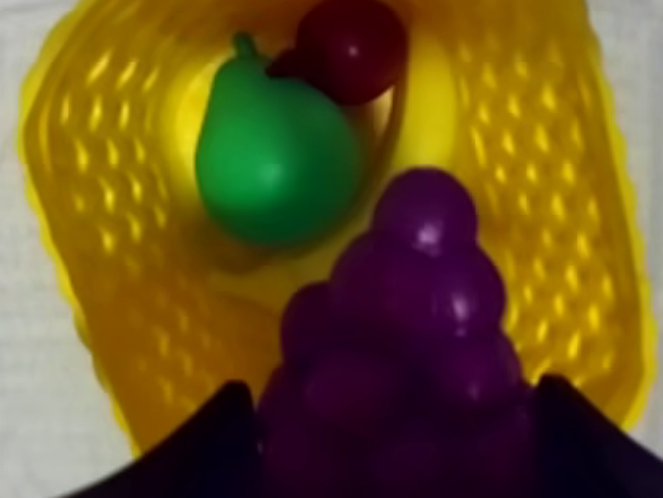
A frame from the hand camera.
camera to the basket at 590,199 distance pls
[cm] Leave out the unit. 20.8
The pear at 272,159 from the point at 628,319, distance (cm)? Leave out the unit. 13.9
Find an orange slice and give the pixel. no orange slice in this image
